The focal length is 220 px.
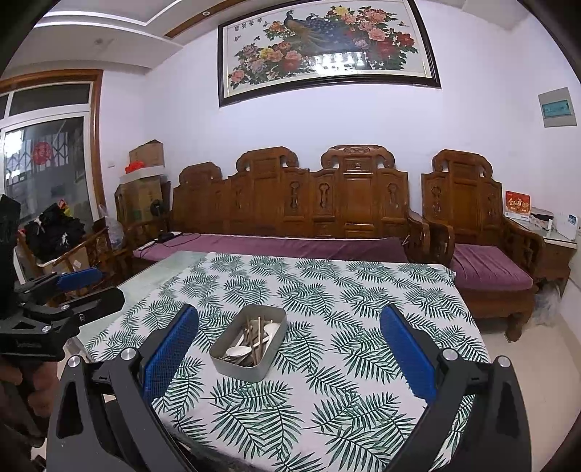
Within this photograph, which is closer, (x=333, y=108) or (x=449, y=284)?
(x=449, y=284)

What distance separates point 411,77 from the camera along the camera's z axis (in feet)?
3.568

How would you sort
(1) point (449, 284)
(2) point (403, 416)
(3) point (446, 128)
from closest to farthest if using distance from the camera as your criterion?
(2) point (403, 416) < (1) point (449, 284) < (3) point (446, 128)

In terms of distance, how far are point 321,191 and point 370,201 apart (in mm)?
352

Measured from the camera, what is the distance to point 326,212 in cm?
155.6

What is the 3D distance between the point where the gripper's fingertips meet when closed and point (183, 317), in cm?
6.2

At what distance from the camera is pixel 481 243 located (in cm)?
115.6

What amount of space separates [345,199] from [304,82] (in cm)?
96.8

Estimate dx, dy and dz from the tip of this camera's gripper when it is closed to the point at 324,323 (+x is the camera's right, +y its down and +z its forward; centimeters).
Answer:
(9.4, 17.3, 43.8)

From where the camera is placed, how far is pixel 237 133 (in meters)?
1.694

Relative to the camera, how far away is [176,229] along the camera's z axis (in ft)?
6.816

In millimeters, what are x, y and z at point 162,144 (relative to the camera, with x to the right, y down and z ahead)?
(-1393, -1112, 2001)

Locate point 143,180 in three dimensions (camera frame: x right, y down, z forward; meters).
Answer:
(-1.420, -0.626, 1.785)

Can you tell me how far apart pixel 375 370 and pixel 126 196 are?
235.0 cm

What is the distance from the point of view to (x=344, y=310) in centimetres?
61.4

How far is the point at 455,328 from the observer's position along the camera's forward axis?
17.71 inches

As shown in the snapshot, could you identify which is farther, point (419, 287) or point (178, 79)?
point (178, 79)

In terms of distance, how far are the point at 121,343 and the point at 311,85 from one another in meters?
1.860

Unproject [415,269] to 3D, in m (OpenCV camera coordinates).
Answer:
(0.499, 0.098, 0.780)

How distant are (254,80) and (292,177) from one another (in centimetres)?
93.2

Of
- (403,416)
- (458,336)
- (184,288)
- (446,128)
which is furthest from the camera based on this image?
(446,128)

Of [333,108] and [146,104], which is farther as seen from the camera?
[146,104]

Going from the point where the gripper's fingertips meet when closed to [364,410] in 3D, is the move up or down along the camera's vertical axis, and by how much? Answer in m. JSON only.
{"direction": "down", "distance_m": 0.264}

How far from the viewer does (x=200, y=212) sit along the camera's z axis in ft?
6.365

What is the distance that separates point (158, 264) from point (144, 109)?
7.326ft

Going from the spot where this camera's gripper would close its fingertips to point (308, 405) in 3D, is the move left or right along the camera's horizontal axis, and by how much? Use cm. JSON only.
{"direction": "right", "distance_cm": 3.5}

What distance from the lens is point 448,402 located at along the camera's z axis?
4.3cm
